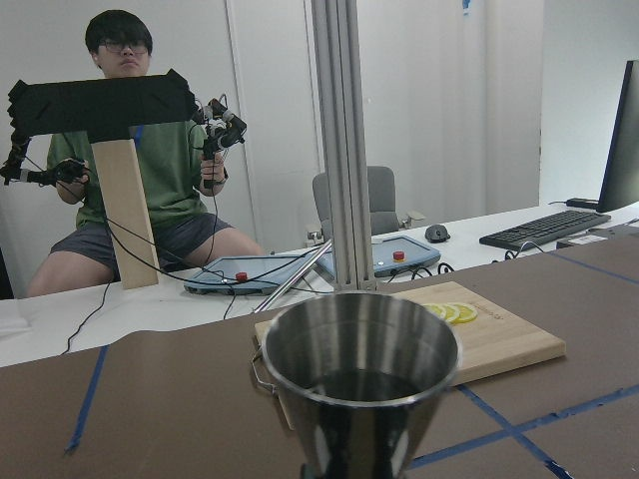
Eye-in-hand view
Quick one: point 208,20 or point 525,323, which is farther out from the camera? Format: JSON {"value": "point 208,20"}
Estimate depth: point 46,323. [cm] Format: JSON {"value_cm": 108}
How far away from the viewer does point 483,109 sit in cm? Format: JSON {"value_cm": 258}
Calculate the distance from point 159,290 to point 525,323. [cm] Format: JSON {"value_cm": 93}
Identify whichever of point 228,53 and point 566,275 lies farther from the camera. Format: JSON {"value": "point 228,53"}
